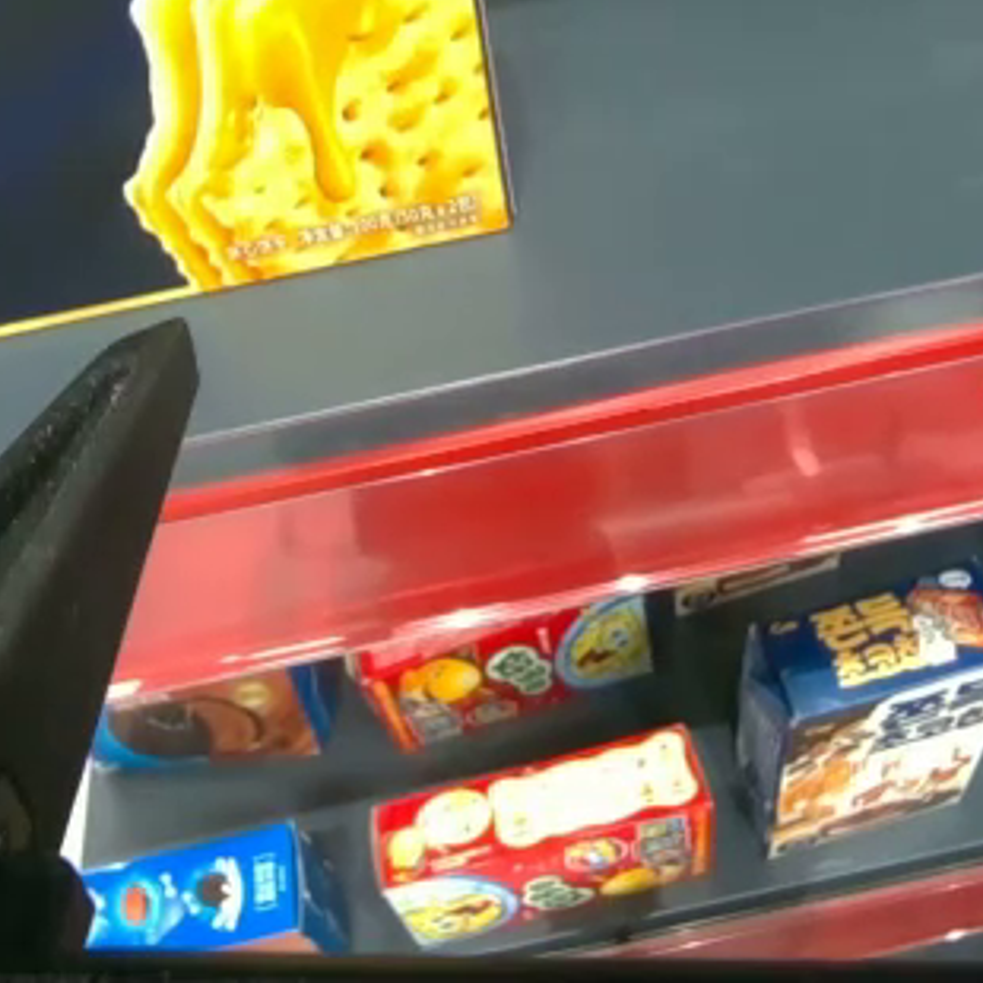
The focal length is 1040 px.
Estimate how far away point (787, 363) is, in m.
0.205
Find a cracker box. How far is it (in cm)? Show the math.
Location: (508, 845)
Endpoints: (382, 882), (707, 795)
Span in pixels = √((707 − 382)² + (882 − 795)²) = 336 px
Physical span ≈ 14.3 cm
Distance = focal length × physical span / span in pixels = 1040 × 14.3 / 336 = 44.3 cm
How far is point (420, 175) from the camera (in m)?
0.205
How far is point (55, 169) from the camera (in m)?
0.190
